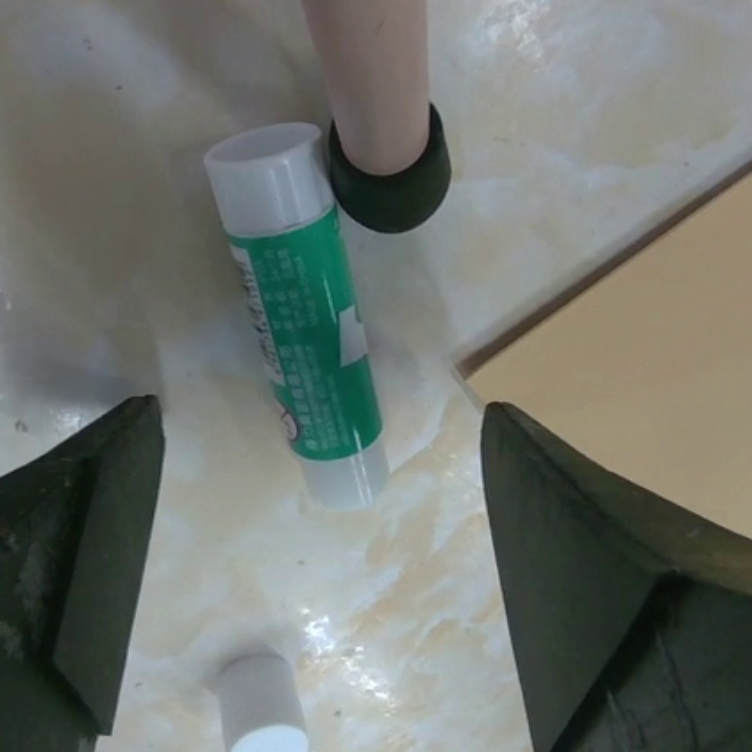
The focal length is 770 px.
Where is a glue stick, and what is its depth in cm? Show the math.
Position in the image: (309, 324)
Opposite edges: (257, 331), (355, 306)
Apparent size = √((355 − 257)² + (331 − 306)²) = 101 px
Actual size ≈ 1.8 cm
Distance from the camera = focal length × actual size ÷ apparent size = 770 × 1.8 ÷ 101 = 13.7 cm
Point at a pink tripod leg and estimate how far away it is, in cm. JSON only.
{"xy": [361, 0], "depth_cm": 7.4}
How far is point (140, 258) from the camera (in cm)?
14.0
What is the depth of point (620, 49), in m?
0.142
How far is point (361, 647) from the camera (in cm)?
20.1
